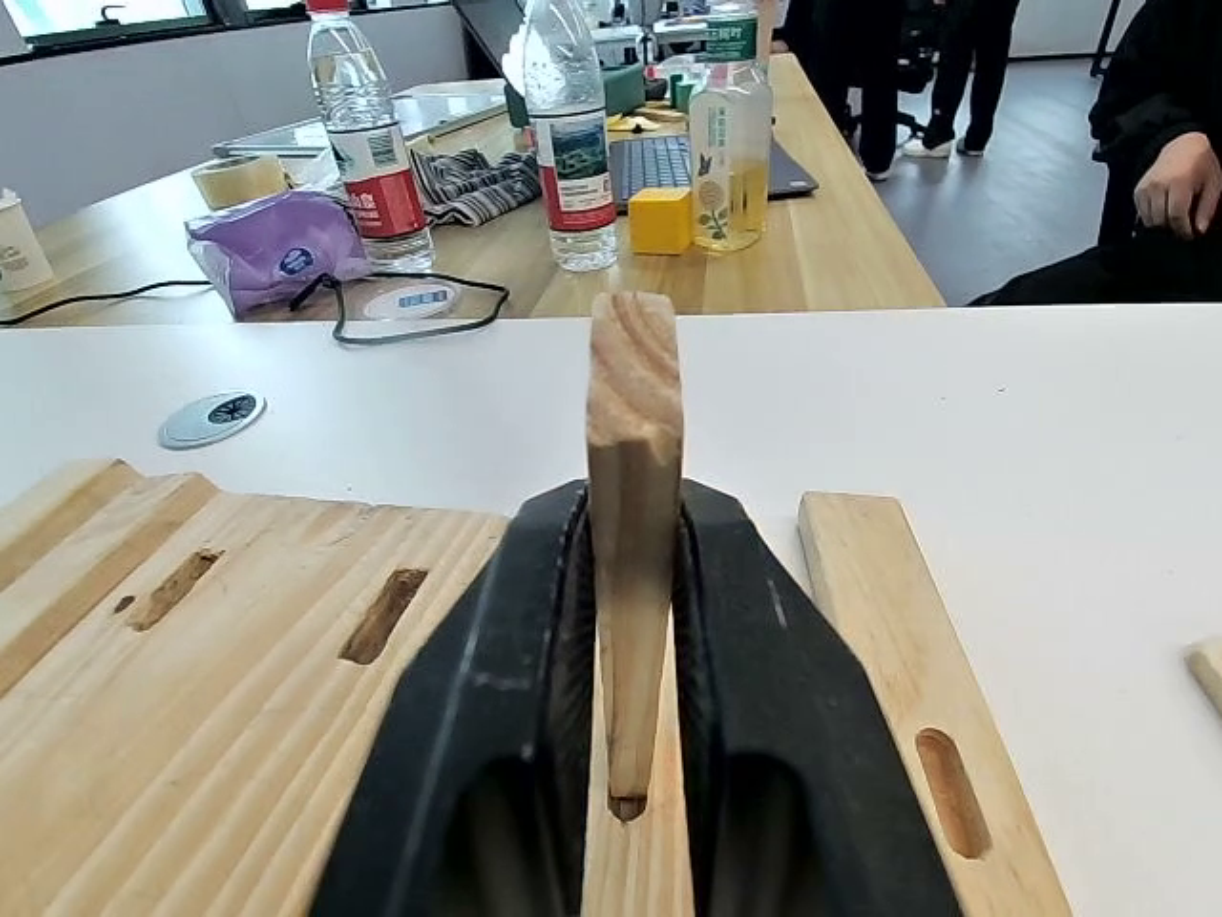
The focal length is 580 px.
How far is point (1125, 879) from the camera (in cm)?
13.9
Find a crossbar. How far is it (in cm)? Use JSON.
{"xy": [631, 430], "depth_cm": 7.3}
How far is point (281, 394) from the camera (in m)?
0.367
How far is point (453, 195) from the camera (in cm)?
69.5
